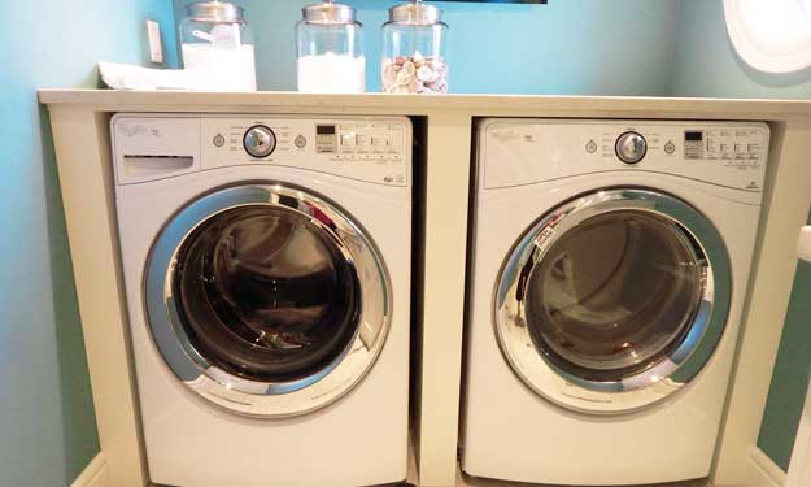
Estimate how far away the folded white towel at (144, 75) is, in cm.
112.9
